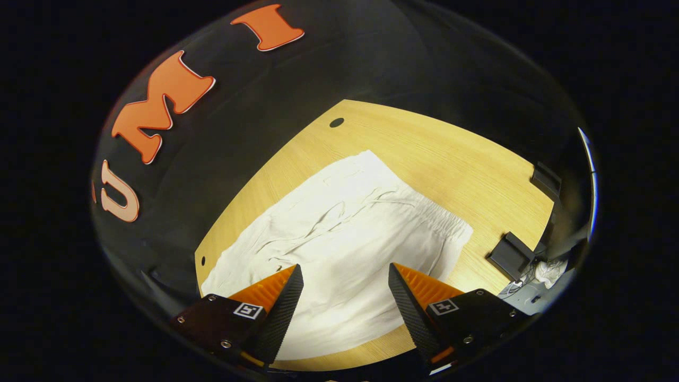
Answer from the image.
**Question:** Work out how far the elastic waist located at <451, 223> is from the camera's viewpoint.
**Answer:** 21.5 centimeters

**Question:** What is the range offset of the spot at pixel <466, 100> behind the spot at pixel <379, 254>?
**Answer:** 21.1 centimeters

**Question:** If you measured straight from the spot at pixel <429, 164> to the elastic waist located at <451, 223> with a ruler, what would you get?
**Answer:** 13.8 centimeters

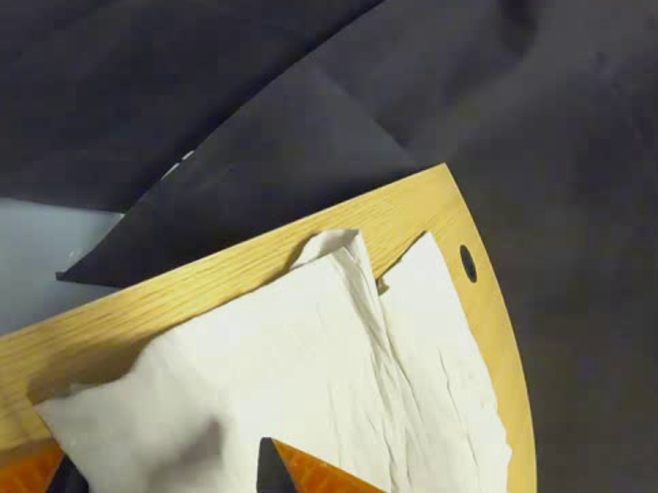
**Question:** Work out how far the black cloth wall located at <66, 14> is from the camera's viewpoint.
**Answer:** 34.3 centimeters

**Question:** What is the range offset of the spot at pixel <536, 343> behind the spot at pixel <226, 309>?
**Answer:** 51.9 centimeters

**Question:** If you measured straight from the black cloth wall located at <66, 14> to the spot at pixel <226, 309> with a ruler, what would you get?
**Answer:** 41.1 centimeters

